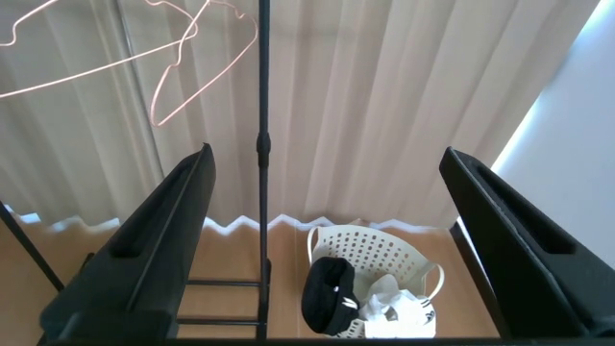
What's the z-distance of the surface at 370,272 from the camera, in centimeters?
135 cm
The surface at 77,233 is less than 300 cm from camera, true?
yes
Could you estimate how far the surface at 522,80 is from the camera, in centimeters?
109 cm
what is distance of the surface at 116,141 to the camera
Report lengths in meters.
1.18 m
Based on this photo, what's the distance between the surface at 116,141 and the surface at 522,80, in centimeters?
150 cm
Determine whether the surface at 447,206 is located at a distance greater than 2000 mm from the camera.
no
